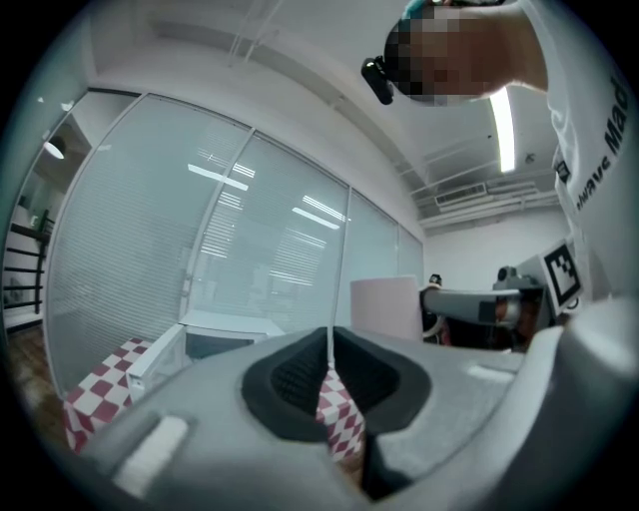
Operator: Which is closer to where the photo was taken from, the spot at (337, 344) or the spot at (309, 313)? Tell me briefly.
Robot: Going with the spot at (337, 344).
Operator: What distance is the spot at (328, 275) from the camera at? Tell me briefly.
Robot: 4.8 feet from the camera.
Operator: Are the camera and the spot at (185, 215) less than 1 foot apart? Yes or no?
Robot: no
